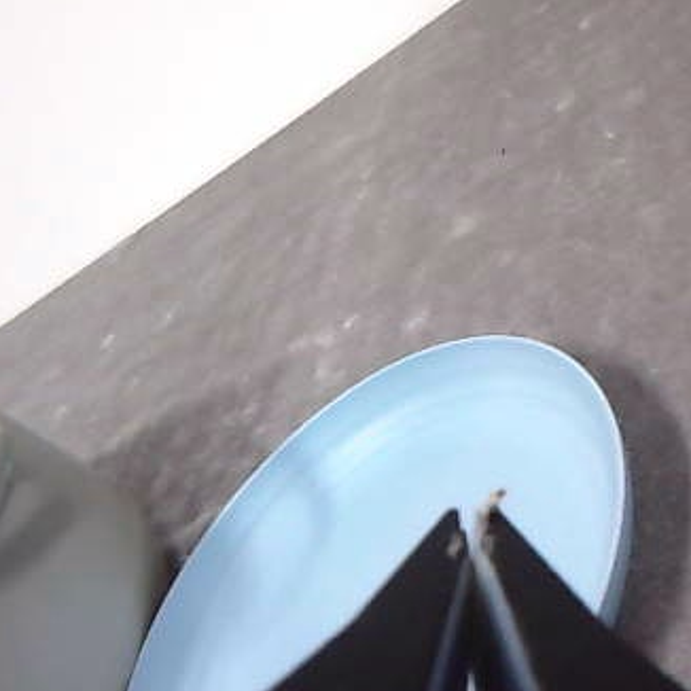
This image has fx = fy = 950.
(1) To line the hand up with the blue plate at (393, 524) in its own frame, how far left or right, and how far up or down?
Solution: 2.9 centimeters left, 11.3 centimeters down
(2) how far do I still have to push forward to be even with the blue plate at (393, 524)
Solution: approximately 18.6 centimeters
